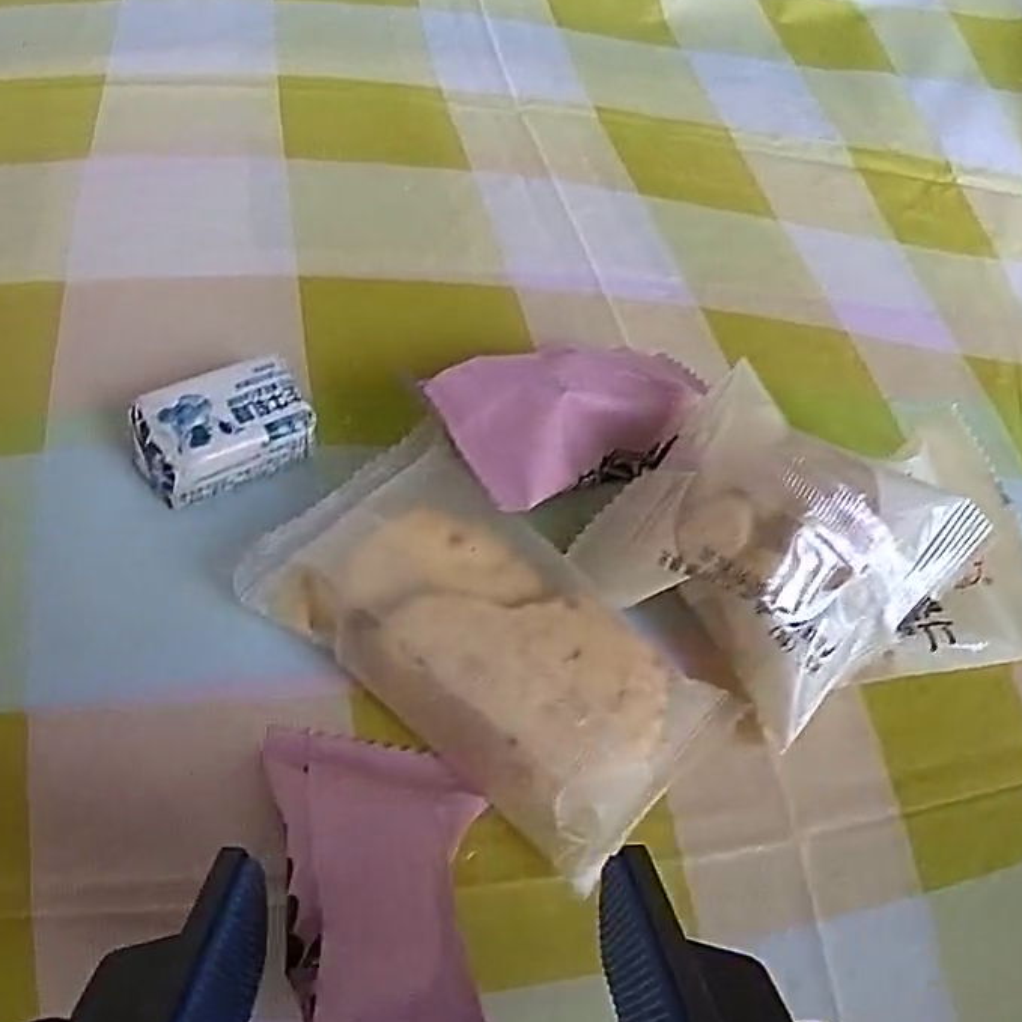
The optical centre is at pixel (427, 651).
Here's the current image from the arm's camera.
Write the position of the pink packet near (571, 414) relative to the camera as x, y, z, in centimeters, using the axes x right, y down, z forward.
(2.6, -4.5, 17.4)

